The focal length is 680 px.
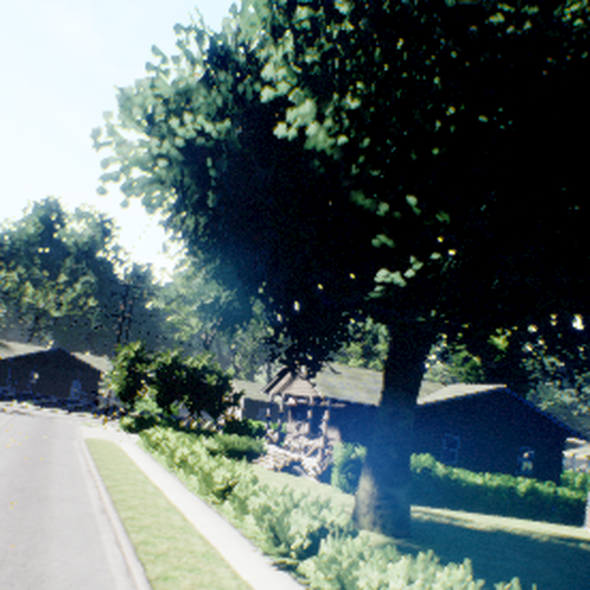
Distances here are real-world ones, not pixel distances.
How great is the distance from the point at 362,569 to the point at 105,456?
21.2 metres

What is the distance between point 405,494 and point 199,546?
9075 millimetres

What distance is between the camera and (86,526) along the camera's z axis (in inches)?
598

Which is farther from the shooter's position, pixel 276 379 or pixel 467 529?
pixel 276 379

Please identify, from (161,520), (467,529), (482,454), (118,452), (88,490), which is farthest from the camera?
(482,454)

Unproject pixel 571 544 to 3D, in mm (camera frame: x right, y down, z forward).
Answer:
(10959, 10015, 26624)

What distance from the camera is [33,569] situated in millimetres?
11078

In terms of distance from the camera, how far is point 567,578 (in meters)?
18.8

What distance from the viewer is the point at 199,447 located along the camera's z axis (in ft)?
91.2

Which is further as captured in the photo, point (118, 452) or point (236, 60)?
point (118, 452)

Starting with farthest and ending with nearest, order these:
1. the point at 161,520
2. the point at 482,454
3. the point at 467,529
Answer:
the point at 482,454 > the point at 467,529 > the point at 161,520

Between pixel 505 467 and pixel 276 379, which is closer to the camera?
pixel 505 467

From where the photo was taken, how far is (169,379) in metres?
54.0

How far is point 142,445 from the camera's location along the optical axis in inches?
1410

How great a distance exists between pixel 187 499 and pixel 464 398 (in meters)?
21.3

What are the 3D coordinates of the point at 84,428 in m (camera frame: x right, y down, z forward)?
(-14.86, 9.60, 46.72)

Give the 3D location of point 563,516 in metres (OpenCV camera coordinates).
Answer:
(13.77, 11.57, 34.68)

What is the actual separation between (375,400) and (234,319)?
12.7m

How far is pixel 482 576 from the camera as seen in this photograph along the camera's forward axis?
1702cm

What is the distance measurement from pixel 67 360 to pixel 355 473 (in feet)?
176

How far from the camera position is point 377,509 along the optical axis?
2150cm

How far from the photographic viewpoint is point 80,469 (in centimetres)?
2517

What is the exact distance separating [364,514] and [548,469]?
22.0 m
